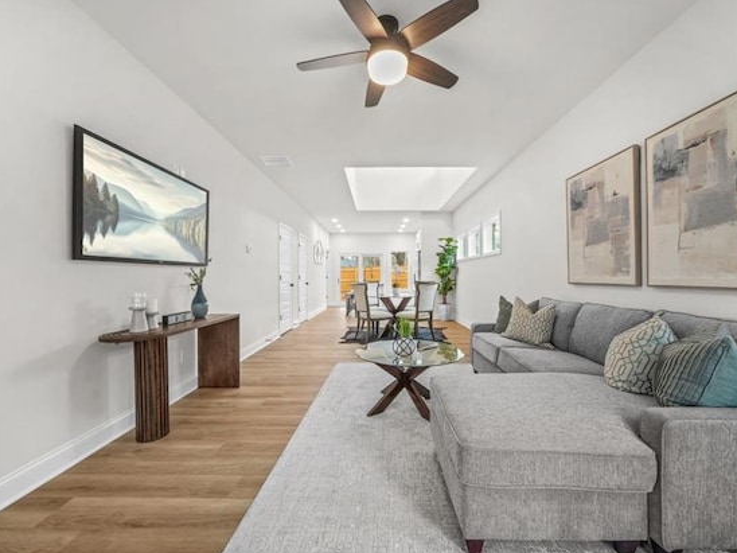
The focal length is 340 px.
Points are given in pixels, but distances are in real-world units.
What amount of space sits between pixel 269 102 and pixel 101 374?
98.8 inches

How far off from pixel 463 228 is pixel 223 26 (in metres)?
6.19

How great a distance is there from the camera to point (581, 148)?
122 inches

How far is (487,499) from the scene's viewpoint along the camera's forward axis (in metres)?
1.25

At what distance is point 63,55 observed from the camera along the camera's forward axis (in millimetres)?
2032

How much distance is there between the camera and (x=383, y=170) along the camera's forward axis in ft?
20.7

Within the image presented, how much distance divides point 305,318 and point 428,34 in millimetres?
7228

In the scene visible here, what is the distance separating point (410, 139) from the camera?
3.93 metres

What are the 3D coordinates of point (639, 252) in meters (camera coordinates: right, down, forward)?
(1.97, -0.18, 2.40)

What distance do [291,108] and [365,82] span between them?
822 mm

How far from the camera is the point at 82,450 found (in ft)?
7.03

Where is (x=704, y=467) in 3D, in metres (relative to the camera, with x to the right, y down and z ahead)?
(1.16, 0.66, 1.14)

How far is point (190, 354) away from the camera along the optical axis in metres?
3.39

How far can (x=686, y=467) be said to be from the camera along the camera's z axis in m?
1.14

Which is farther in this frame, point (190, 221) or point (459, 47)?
point (190, 221)

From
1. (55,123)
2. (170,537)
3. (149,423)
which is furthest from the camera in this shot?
(149,423)

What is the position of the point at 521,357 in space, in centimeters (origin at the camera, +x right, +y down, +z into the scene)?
(116, 61, 254)

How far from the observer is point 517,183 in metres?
4.57

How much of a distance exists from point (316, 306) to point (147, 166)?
25.0 ft

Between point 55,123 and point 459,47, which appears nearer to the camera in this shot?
point 55,123

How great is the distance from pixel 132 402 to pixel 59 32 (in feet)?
7.72

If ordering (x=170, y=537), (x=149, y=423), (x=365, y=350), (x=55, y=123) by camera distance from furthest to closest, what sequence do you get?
(x=365, y=350), (x=149, y=423), (x=55, y=123), (x=170, y=537)

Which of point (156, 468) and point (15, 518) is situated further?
point (156, 468)
